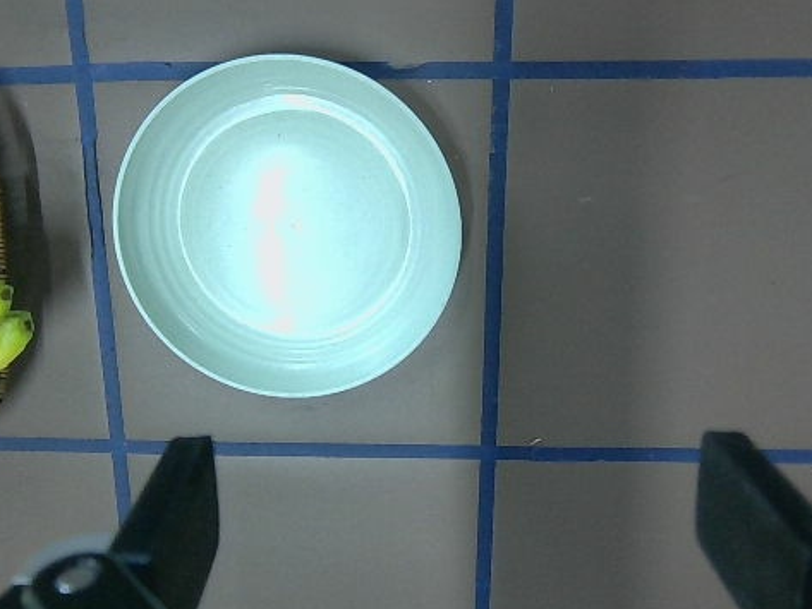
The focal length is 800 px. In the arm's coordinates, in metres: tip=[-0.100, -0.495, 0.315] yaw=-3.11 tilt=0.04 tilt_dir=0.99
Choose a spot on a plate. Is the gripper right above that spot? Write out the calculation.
Plate: pixel (287, 210)
Going straight down, the gripper lands at: (444, 194)
Error right in the picture: about -0.091 m
Error up in the picture: about -0.009 m
Picture right, in the arm's axes = (cos(yaw), sin(yaw)) = (cos(-3.11), sin(-3.11)) = (-1.000, -0.032)
Picture up, in the arm's axes = (-sin(yaw), cos(yaw)) = (0.032, -1.000)
Move = error right * picture right + error up * picture up = -0.091 * (-1.000, -0.032) + (-0.009) * (0.032, -1.000) = (0.091, 0.012) m
Target = tip + move = (-0.100, -0.495) + (0.091, 0.012) = (-0.009, -0.483) m
Length of the move = sqrt(0.091^2 + 0.012^2) = 0.092 m
Lined up (within 0.02 m)? 0.092 >= 0.02, so no
